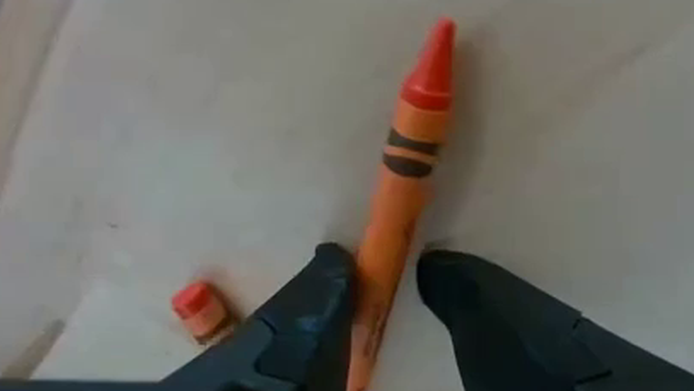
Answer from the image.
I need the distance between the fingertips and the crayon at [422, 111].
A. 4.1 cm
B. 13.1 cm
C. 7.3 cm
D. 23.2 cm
A
